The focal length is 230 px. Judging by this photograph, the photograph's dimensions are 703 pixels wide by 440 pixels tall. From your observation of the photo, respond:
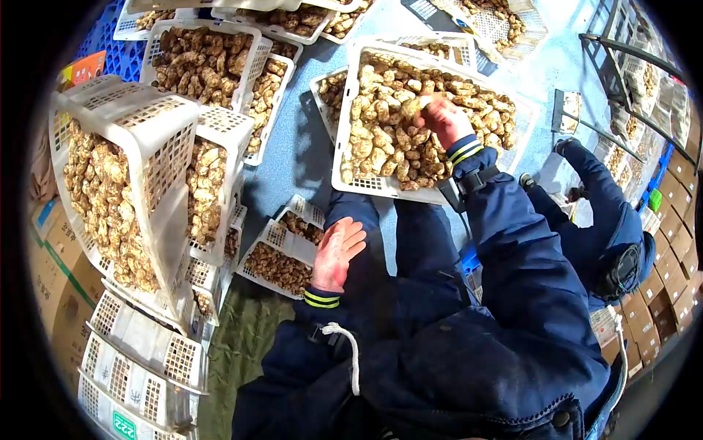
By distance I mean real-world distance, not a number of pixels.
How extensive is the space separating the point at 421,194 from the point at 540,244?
1.133ft

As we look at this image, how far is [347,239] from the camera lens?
44.4cm

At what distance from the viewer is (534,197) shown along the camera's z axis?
997 mm

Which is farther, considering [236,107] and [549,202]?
[549,202]

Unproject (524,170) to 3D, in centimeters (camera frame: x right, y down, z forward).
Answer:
(91.7, -29.0, 106.9)

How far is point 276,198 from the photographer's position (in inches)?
43.43

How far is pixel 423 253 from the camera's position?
57.0 cm

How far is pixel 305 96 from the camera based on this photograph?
0.787m

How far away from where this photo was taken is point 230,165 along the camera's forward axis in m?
0.293

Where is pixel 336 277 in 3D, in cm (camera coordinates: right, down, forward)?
(-5.6, 10.1, 38.3)

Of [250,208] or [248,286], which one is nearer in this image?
[250,208]

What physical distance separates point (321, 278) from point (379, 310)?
12.3 cm

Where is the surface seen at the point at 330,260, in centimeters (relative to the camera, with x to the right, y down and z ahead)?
(-6.4, 6.9, 37.7)

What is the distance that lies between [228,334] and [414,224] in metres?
1.220

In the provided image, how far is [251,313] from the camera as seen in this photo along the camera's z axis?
1.244 metres

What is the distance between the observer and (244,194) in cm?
109.0

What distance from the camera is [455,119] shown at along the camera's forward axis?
352mm

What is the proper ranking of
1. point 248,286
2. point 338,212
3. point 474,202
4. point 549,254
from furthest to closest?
point 248,286 > point 338,212 > point 474,202 > point 549,254

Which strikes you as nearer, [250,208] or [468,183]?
[468,183]

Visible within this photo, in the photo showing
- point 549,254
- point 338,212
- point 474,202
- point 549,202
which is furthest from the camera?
point 549,202

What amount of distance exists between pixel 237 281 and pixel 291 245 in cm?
65.6

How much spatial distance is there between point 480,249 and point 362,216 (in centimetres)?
37.8

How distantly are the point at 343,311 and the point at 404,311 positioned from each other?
0.112m
